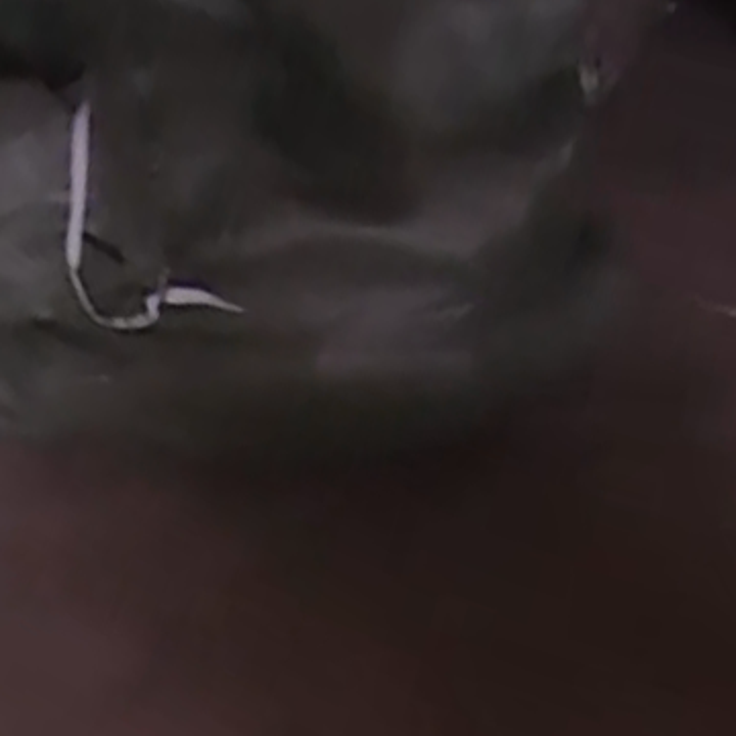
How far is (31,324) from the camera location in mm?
1186

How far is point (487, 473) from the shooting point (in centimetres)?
122.0

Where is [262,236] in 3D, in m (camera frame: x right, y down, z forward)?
(-0.084, -0.105, 1.052)

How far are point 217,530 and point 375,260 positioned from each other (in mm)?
322

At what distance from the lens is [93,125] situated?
1.084 m

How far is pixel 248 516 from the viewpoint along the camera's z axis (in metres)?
1.216

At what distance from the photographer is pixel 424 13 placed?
43.72 inches

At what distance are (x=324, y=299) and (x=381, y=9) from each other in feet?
0.829

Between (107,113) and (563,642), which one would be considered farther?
(563,642)

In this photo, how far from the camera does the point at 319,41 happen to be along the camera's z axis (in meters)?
1.177

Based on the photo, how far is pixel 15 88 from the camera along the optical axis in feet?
3.524

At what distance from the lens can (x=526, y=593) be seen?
1.210m

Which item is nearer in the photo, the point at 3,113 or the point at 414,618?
the point at 3,113

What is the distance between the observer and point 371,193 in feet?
3.922

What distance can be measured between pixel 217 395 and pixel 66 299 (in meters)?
0.152

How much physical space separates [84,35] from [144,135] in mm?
169

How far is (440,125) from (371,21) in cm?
10.8

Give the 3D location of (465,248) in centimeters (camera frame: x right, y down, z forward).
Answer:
(8.9, -10.8, 118.9)

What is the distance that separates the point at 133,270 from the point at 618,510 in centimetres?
51.9

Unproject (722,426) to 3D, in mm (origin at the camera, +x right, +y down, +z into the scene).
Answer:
(350, 58, 1269)

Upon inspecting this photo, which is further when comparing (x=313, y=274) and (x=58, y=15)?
(x=58, y=15)
